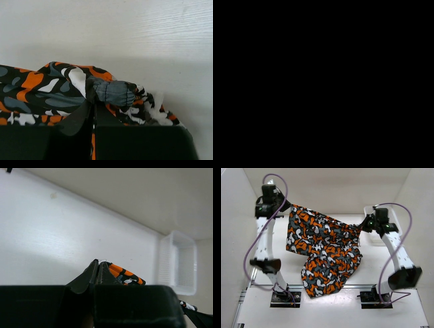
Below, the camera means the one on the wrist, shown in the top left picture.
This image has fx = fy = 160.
Tell me the distance from the viewpoint to the surface at (x=158, y=130). Answer in m. Format: JSON
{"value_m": 0.034}
Estimate, in the real 3D scene, the distance from the surface at (x=205, y=11) to the surface at (x=18, y=65). Answer in m. Format: JSON
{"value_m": 0.657}
Which of these is closer to the viewer: the surface at (x=51, y=35) or the surface at (x=141, y=5)? Format: JSON
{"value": "surface at (x=141, y=5)"}
distance from camera to the surface at (x=109, y=20)? Answer in m. Format: JSON
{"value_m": 0.424}
closer to camera: the surface at (x=18, y=65) or the surface at (x=205, y=11)? Format: JSON
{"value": "surface at (x=205, y=11)"}
For the log: distance between the surface at (x=51, y=35) and the surface at (x=114, y=55)? Answer in m. Format: JSON
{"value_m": 0.249}
What's the depth of the surface at (x=114, y=55) in this frame? Answer in m. Format: JSON
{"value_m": 0.426}
Q: distance between the surface at (x=158, y=130) and the surface at (x=141, y=5)? Answer in m. Format: JSON
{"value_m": 0.394}
